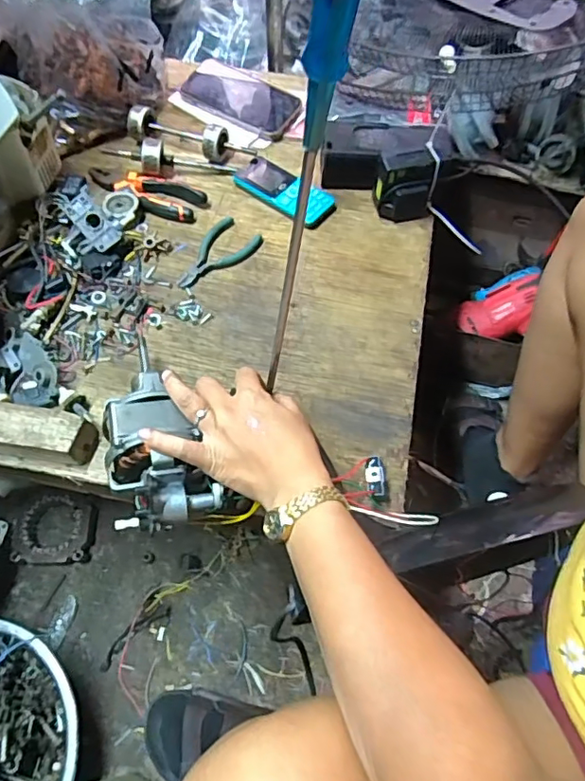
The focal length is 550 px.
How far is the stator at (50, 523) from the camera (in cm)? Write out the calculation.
Edge pixels: (13, 528), (96, 528)
Physical size across the view ~ 12.3 cm
Apparent size = 96 - 13 = 83 px
Distance = focal length * physical size / apparent size = 550 * 12.3 / 83 = 81.5 cm
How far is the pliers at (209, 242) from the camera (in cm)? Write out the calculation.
Edge pixels: (178, 286), (261, 236)
Physical size across the view ~ 11.3 cm
Apparent size = sqrt((261 - 178)**2 + (286 - 236)**2) = 97 px
Distance = focal length * physical size / apparent size = 550 * 11.3 / 97 = 64.1 cm
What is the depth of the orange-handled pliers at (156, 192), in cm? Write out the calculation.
Edge pixels: (88, 171), (208, 207)
Physical size across the view ~ 15.6 cm
Apparent size = sqrt((208 - 88)**2 + (207 - 171)**2) = 125 px
Distance = focal length * physical size / apparent size = 550 * 15.6 / 125 = 68.6 cm
